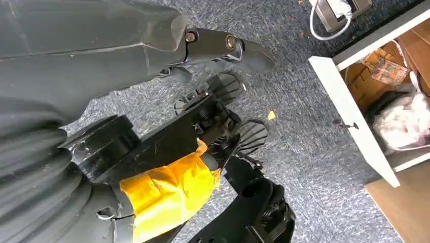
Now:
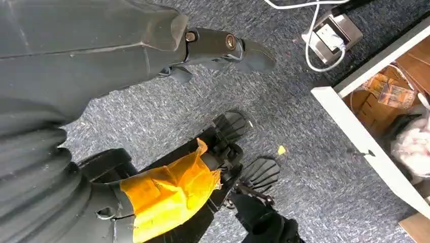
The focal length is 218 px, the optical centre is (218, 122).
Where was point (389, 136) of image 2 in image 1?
[375, 111]
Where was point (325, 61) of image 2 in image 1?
[328, 29]
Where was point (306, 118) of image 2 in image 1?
[299, 86]
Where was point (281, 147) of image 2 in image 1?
[271, 112]
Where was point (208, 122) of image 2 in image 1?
[201, 82]
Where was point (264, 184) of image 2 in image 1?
[251, 146]
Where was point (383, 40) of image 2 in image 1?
[391, 11]
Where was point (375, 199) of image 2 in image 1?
[349, 165]
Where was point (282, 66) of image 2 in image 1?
[283, 29]
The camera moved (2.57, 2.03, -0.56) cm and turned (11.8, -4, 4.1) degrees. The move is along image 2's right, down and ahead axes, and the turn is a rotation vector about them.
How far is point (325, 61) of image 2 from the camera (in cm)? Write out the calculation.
In image 1: (328, 29)
Lens distortion: small
With the camera's turn undone = (328, 29) rotated by (-11.8, 4, -4.1) degrees = (334, 68)
Parallax in x = 334 − 325 = 9 px, too small to triangulate
Depth by eye ≈ 65.6 cm
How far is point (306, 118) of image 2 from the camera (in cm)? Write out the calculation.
In image 1: (299, 86)
Lens distortion: small
With the camera's turn undone = (299, 86) rotated by (-11.8, 4, -4.1) degrees = (314, 125)
Parallax in x = 314 − 306 = 8 px, too small to triangulate
Depth by eye ≈ 69.8 cm
